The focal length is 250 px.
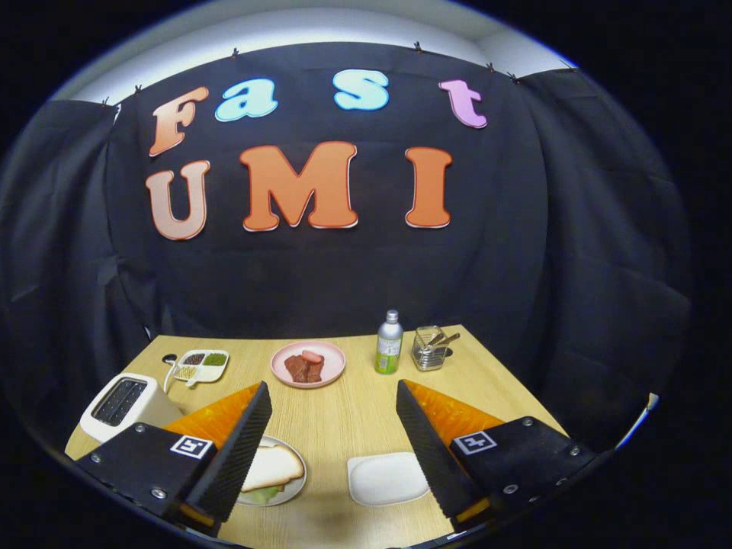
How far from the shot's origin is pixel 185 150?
0.60 metres

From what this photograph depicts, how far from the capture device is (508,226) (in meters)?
0.78

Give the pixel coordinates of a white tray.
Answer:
(383, 479)

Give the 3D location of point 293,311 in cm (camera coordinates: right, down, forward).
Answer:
(-24.7, 14.5, 81.8)

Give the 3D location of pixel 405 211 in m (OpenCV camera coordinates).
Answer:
(0.124, -0.221, 0.743)

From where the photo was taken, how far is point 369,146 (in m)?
0.67

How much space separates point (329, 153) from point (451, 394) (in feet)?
2.65

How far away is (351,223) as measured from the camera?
2.429 ft

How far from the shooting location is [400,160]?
0.69 meters

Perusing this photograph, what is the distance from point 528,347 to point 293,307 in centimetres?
101.9

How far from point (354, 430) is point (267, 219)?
2.280 ft

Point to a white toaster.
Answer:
[119, 405]

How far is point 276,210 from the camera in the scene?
710 millimetres

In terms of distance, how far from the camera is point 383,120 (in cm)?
64.0

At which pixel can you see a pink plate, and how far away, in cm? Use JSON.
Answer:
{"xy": [280, 364], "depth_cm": 59.5}

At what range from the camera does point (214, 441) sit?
63 mm

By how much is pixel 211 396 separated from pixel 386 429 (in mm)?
409

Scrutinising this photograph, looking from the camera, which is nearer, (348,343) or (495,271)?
(348,343)

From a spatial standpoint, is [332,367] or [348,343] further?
[348,343]

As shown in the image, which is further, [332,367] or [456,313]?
[456,313]

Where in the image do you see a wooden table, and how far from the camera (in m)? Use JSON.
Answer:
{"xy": [334, 415], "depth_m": 0.439}

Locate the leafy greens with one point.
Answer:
[260, 494]

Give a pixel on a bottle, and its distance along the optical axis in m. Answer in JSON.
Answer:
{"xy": [389, 343], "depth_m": 0.545}
